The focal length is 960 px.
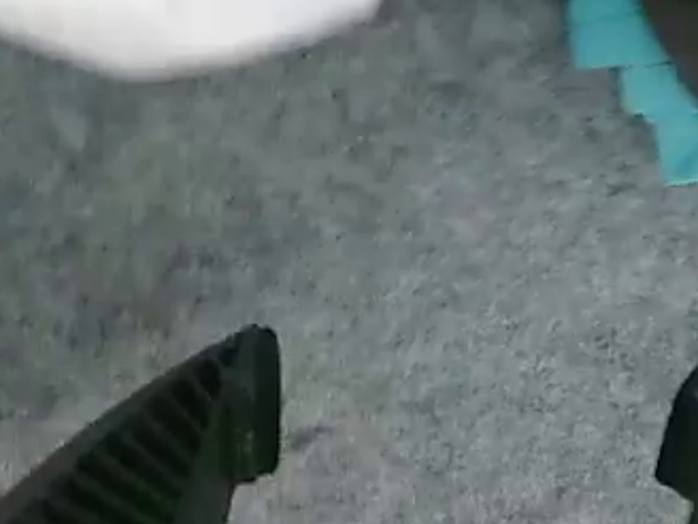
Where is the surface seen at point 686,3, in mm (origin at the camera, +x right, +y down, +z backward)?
(80, -61, -224)

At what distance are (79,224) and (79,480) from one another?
0.510ft

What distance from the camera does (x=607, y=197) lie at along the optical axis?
10.71 inches

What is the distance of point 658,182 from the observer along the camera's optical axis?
0.274m

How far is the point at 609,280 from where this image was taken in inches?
11.06

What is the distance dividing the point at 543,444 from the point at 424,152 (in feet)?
0.331

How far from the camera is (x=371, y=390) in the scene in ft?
0.912

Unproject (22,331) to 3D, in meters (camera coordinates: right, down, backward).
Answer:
(-0.085, 0.018, -0.251)

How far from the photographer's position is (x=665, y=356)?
293 millimetres

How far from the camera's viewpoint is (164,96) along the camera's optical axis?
0.783 ft

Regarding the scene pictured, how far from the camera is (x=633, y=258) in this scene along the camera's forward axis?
0.920 ft

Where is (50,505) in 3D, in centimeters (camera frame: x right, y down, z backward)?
(-2.9, 2.3, -9.5)

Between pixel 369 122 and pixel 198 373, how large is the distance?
14.2 cm

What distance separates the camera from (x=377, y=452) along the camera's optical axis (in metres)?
0.285

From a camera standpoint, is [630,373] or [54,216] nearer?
[54,216]

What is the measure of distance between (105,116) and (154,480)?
6.04 inches

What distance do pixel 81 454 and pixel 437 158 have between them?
17.1cm

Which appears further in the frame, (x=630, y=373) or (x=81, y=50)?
(x=630, y=373)

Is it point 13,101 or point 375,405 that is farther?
point 375,405

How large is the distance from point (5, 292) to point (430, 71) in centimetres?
12.4

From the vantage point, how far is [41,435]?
0.262 meters
